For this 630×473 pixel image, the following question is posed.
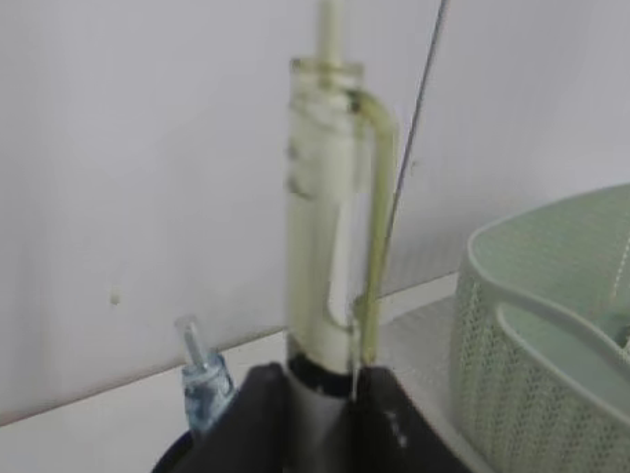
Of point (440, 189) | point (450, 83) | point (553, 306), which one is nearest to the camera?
point (553, 306)

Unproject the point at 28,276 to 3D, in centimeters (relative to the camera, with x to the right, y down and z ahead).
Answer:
(-11.2, 1.6, 26.4)

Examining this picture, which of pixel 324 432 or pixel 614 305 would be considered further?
pixel 614 305

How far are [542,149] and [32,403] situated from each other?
33.5 cm

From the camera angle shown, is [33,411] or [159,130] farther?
[33,411]

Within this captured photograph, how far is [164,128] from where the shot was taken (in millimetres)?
268

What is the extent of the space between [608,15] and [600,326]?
0.19m

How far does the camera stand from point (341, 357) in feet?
0.35

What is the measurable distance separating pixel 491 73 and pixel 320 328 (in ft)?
1.00

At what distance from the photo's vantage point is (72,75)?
23.6 cm

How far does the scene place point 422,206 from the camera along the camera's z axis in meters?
0.40

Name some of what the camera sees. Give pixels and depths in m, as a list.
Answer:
- pale translucent click pen (327, 286): 0.104 m

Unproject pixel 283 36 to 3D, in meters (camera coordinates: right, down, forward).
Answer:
(-0.013, -0.083, 0.280)

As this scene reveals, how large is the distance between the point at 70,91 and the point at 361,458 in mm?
184

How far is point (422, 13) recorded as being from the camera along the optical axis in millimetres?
322

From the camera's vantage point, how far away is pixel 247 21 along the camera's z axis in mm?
267

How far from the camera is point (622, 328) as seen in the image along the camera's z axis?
0.41 metres

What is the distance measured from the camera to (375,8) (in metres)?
0.30
